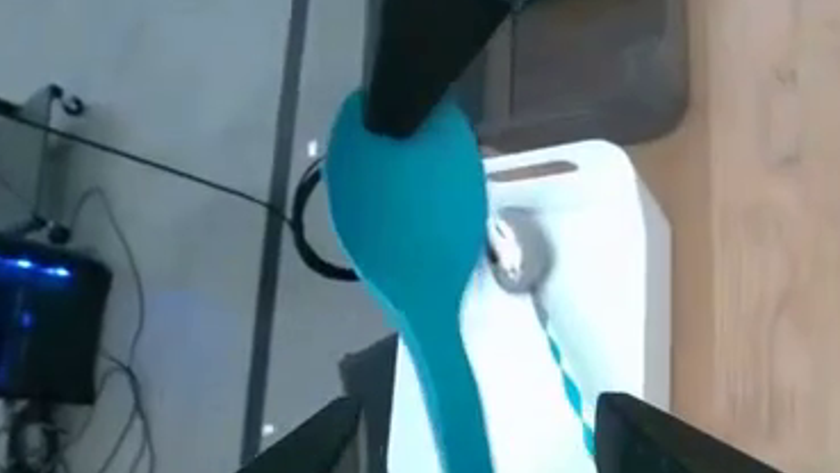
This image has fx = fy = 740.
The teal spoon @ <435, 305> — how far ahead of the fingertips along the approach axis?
3.7 centimeters

